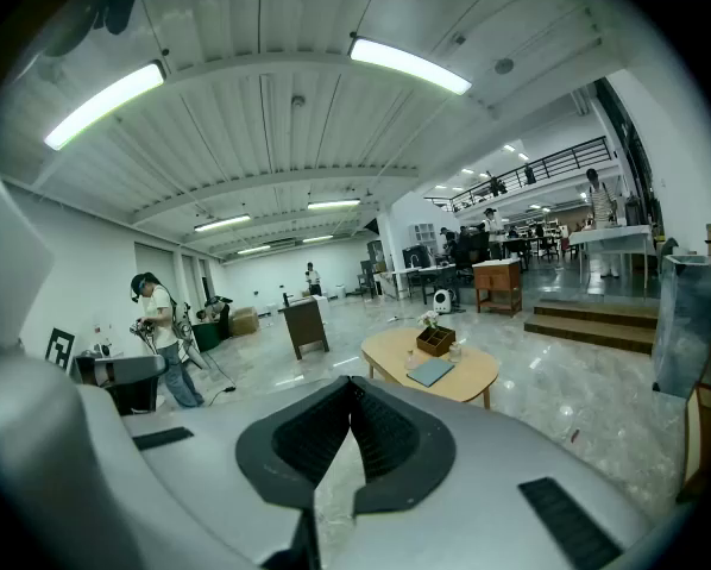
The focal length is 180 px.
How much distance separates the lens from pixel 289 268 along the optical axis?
18.509 ft

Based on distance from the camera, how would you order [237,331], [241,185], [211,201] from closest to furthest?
[241,185] < [211,201] < [237,331]

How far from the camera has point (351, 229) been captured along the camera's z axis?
594.3 cm

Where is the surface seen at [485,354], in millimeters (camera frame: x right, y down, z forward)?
(737, 385, 852)

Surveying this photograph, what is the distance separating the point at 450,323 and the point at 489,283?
2.705 ft

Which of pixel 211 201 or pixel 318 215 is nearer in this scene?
pixel 211 201

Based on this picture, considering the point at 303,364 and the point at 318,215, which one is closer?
the point at 303,364

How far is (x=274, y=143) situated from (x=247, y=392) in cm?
309.1

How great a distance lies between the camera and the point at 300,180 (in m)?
2.682

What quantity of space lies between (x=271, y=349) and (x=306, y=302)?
1.383 meters

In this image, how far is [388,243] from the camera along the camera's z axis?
213.87 inches

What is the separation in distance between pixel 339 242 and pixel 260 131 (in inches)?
174.71

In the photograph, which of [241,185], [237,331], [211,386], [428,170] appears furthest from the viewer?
[237,331]

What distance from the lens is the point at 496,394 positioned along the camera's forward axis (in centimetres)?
98.9

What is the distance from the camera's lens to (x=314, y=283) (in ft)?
17.300

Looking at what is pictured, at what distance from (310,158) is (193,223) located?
3.116 metres

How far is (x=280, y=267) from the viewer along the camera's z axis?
5588 millimetres

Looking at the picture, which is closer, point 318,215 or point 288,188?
point 288,188

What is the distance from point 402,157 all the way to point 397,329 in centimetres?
314.3

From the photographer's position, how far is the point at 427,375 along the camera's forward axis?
82.0 cm

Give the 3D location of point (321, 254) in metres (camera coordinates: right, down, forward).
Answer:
(-1.123, -1.032, 5.861)

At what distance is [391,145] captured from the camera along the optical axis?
2.508 meters

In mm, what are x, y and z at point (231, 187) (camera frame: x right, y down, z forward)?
(-1968, -1569, 2318)
